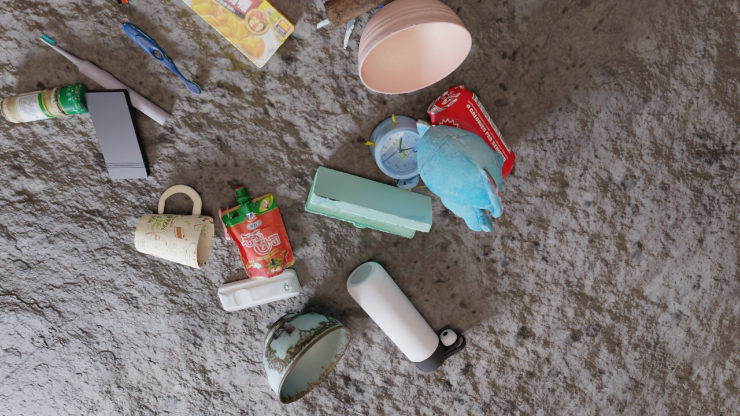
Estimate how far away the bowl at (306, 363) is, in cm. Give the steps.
Endpoints: (290, 313), (290, 403)
Physical span ≈ 14.9 cm
Span in the image = 403 - 313 = 90 px
Focal length ≈ 530 px
Distance = focal length · physical span / span in the image = 530 · 14.9 / 90 = 87.7 cm
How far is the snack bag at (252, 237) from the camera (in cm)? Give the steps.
Endpoints: (240, 184), (270, 277)
Physical span ≈ 15.3 cm
Span in the image = √((270 - 240)² + (277 - 184)²) = 98 px
Distance = focal length · physical span / span in the image = 530 · 15.3 / 98 = 82.7 cm
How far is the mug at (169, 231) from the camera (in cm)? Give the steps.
Endpoints: (180, 184), (180, 264)
Physical span ≈ 12.2 cm
Span in the image = 264 - 184 = 80 px
Distance = focal length · physical span / span in the image = 530 · 12.2 / 80 = 80.8 cm
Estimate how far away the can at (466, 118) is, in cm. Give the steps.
Endpoints: (431, 101), (514, 164)
Physical span ≈ 15.1 cm
Span in the image = √((514 - 431)² + (164 - 101)²) = 104 px
Distance = focal length · physical span / span in the image = 530 · 15.1 / 104 = 77.0 cm
